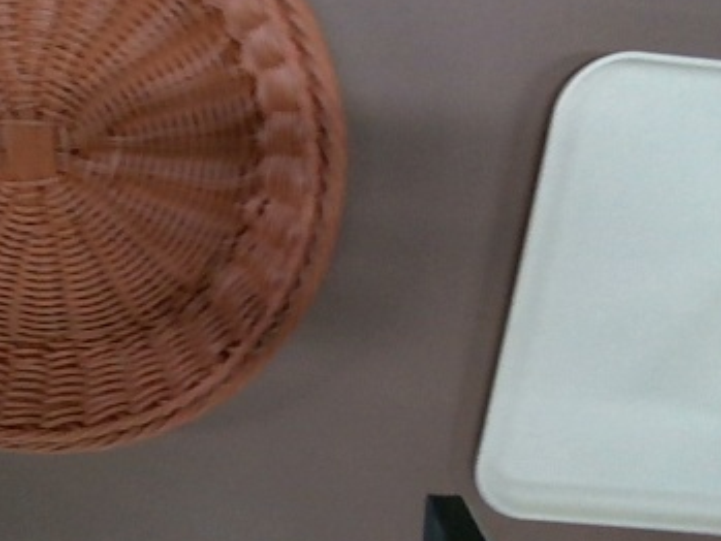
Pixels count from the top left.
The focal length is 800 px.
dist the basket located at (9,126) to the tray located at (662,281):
34.7 centimetres
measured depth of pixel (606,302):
45.1 centimetres
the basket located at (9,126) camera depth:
37.0 centimetres
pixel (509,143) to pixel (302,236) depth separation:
5.5 centimetres
